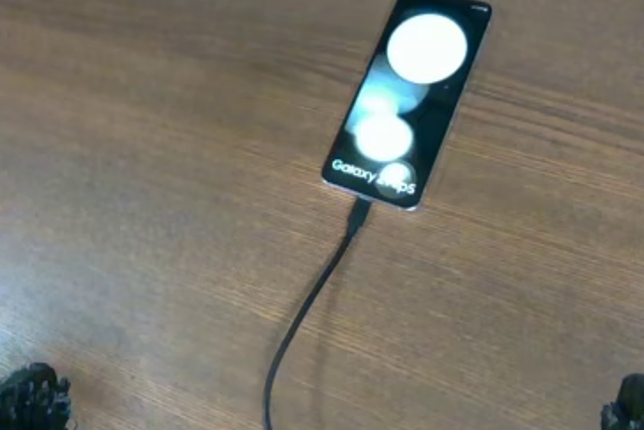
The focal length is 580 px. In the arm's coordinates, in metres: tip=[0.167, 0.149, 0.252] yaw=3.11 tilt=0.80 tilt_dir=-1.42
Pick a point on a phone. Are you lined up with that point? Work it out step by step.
Phone: at (379, 163)
Going straight down, the gripper lands at: (424, 400)
Gap right in the image ≈ -0.025 m
Gap up in the image ≈ 0.153 m
Image right, in the arm's axes = (cos(yaw), sin(yaw)) = (cos(3.11), sin(3.11)) = (-1.000, 0.032)
Image up, in the arm's axes = (-sin(yaw), cos(yaw)) = (-0.032, -1.000)
Move = gap right × image right + gap up × image up = -0.025 × (-1.000, 0.032) + 0.153 × (-0.032, -1.000) = (0.020, -0.154) m
Goal = tip + move = (0.167, 0.149) + (0.020, -0.154) = (0.187, -0.005) m
Distance to move = √(0.020² + (-0.154)²) = 0.155 m
Lined up (within 0.02 m)? 0.155 ≥ 0.02, so no
